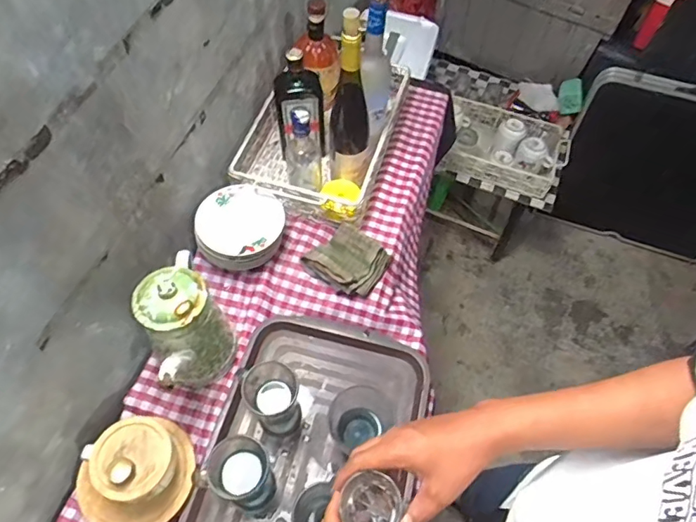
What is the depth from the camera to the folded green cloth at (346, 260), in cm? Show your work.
Opposite edges: (305, 253), (369, 293)
Actual size parallel to the image plane ≈ 13.7 cm
Apparent size = sqrt((369 - 305)^2 + (293 - 253)^2) = 75 px
Focal length ≈ 500 px
Distance = focal length * actual size / apparent size = 500 * 13.7 / 75 = 91.3 cm
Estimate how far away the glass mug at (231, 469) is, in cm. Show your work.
Opposite edges: (209, 454), (275, 493)
Actual size parallel to the image plane ≈ 10.3 cm
Apparent size = sqrt((275 - 209)^2 + (493 - 454)^2) = 77 px
Distance = focal length * actual size / apparent size = 500 * 10.3 / 77 = 66.9 cm
